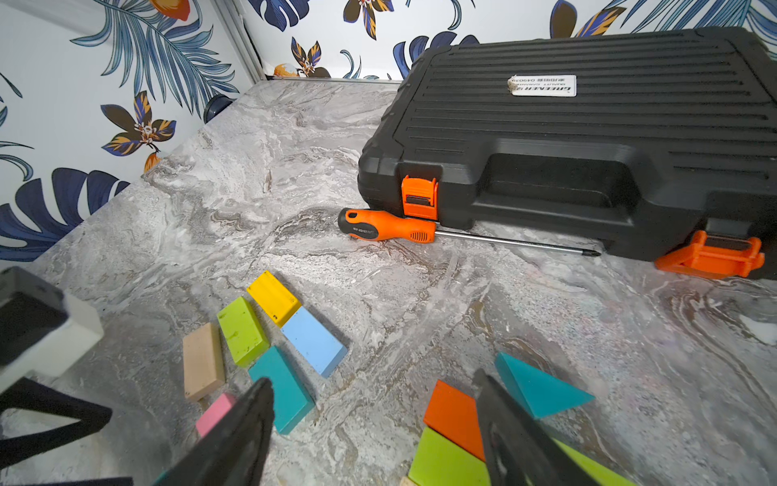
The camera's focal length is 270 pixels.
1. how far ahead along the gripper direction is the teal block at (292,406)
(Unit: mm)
74
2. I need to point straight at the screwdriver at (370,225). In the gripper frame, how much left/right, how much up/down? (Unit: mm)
left: 8, then down: 31
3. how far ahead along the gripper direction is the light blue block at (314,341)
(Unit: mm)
116
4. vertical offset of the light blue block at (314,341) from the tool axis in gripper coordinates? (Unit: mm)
down: 98
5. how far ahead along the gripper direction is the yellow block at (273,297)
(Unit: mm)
161
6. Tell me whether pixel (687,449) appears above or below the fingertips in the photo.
below
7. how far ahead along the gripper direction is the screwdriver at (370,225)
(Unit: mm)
204
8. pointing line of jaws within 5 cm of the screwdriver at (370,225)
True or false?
true
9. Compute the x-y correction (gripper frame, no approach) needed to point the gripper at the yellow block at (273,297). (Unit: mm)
left: 108, then down: 89
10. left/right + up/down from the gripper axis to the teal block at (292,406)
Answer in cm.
left: 6.7, then down: 12.0
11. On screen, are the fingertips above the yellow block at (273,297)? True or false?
false
